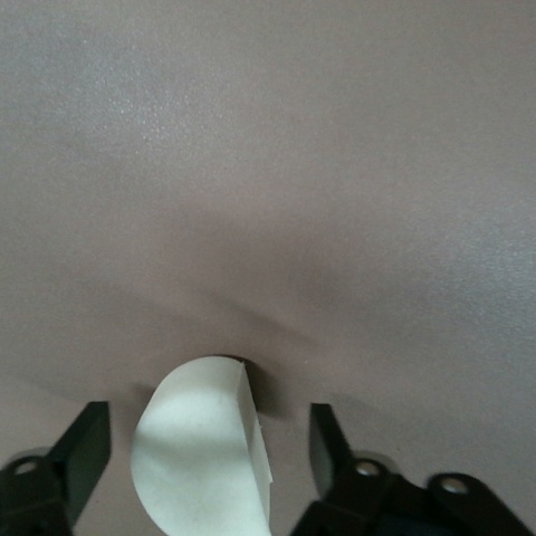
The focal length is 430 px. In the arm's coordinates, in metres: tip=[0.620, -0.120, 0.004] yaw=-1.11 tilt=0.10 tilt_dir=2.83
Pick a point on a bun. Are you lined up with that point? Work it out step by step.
Bun: pixel (193, 458)
Where the gripper would land: (208, 436)
Error right in the image ≈ -0.001 m
Error up in the image ≈ 0.007 m, ignoring height (the point only appears below the landing spot because of the viewpoint)
Image right, in the arm's axes = (cos(yaw), sin(yaw)) = (cos(-1.11), sin(-1.11)) = (0.445, -0.896)
Image up, in the arm's axes = (-sin(yaw), cos(yaw)) = (0.896, 0.445)
Move = error right × image right + error up × image up = -0.001 × (0.445, -0.896) + 0.007 × (0.896, 0.445) = (0.006, 0.004) m
Target = tip + move = (0.620, -0.120) + (0.006, 0.004) = (0.626, -0.116) m
Distance to move = √(0.006² + 0.004²) = 0.007 m
Lined up (within 0.02 m)? 0.007 < 0.02, so yes
